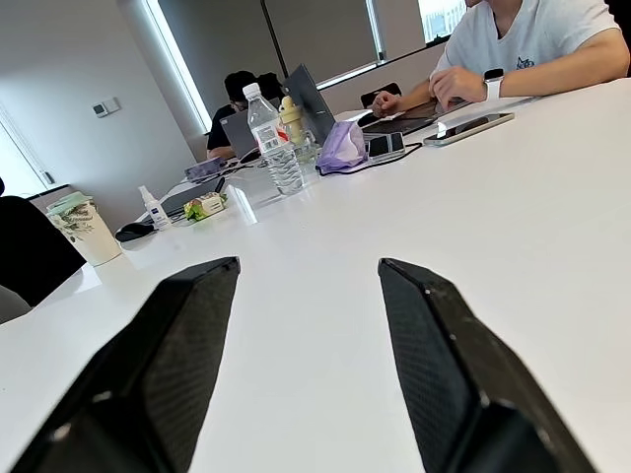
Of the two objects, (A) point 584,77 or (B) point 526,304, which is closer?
(B) point 526,304

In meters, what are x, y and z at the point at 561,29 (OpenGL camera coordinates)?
(0.565, 0.521, -0.680)

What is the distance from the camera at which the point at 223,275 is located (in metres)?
0.089

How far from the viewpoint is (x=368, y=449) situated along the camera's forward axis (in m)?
0.151

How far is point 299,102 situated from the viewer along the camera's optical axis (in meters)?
0.876

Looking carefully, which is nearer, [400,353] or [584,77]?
[400,353]

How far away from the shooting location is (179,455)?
0.206 feet

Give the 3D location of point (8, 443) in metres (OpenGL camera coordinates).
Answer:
(-0.267, -0.164, -0.246)

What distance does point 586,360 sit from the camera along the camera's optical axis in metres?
0.156

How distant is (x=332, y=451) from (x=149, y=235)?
775mm

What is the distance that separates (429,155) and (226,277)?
0.566 meters

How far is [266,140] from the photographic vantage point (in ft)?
1.967

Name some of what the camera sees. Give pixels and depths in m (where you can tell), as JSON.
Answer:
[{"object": "wall", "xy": [58, 79]}, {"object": "white thermostat", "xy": [102, 105]}, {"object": "green packet", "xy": [205, 205], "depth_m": 0.721}, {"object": "patterned cup", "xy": [88, 228], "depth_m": 0.629}, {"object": "open laptop", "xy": [307, 94], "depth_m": 0.816}, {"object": "clear water bottle", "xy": [274, 143]}]

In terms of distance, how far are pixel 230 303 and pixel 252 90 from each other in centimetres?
60.2

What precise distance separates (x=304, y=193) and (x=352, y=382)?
495mm

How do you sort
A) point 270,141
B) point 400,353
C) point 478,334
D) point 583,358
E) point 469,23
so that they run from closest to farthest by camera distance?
point 478,334, point 400,353, point 583,358, point 270,141, point 469,23

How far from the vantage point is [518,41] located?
31.71 inches

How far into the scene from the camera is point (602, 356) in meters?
0.154
